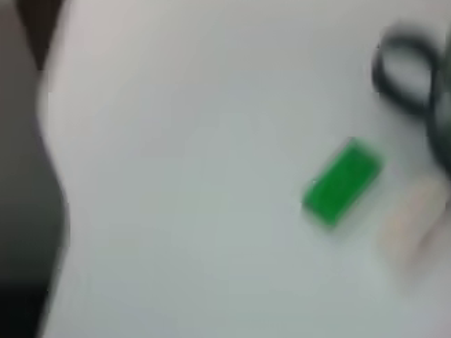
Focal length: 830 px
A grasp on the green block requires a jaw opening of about 16mm.
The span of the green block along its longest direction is 35mm.
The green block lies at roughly 328mm from the camera.
